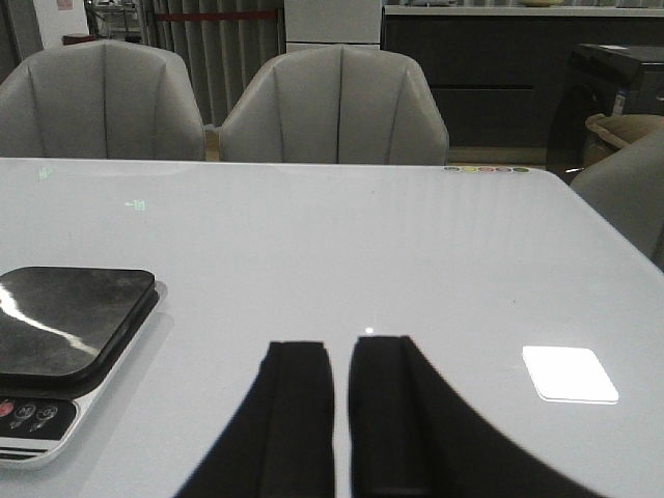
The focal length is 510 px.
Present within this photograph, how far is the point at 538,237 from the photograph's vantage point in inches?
24.28

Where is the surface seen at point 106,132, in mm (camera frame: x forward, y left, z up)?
(1175, 509, 239)

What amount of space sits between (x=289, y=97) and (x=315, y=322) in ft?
2.558

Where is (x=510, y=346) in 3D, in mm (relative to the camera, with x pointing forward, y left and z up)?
(428, -152, -91)

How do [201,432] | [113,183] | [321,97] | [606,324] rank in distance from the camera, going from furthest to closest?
[321,97] → [113,183] → [606,324] → [201,432]

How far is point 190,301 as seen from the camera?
0.483 metres

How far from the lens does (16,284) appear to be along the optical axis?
1.429 ft

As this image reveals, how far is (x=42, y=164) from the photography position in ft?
2.826

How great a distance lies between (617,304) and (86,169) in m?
0.775

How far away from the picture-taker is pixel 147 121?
113.3 cm

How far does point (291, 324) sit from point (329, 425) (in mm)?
373

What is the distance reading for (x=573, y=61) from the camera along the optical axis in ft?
6.692

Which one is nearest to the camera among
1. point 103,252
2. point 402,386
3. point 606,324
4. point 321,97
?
point 402,386

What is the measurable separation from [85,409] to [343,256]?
0.310 metres

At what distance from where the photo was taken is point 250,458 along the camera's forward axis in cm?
7.0

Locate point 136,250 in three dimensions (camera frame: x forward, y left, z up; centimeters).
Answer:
(58.0, 21.8, -1.5)

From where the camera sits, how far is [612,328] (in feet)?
1.481

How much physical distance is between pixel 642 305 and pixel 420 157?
0.610m

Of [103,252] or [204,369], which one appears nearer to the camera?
[204,369]

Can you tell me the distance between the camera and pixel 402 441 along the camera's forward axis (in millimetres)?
80

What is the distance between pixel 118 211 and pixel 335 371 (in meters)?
0.427

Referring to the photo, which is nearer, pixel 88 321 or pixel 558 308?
pixel 88 321

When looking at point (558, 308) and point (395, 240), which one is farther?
point (395, 240)
